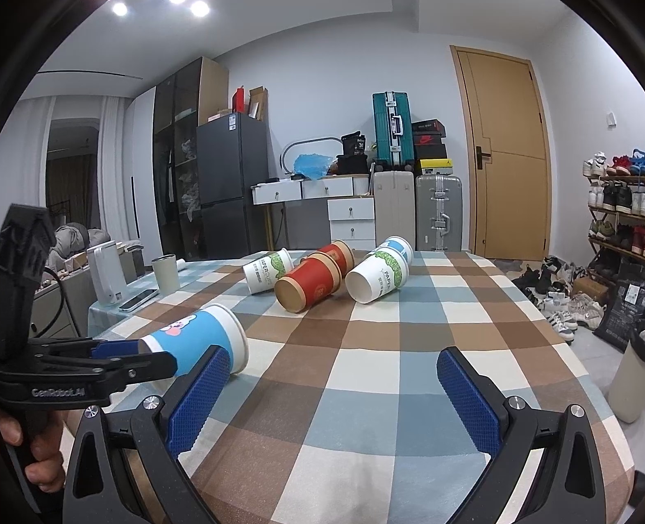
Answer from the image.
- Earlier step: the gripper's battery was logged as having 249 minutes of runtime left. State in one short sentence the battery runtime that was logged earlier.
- The logged battery runtime was 249 minutes.
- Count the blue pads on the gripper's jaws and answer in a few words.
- Two blue pads
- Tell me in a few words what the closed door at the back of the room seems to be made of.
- Light brown wood
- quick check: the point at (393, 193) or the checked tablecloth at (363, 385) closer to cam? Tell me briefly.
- Should be the checked tablecloth at (363, 385).
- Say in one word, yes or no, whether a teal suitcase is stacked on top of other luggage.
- Yes
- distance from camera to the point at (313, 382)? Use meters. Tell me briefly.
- Maybe 0.21 meters.
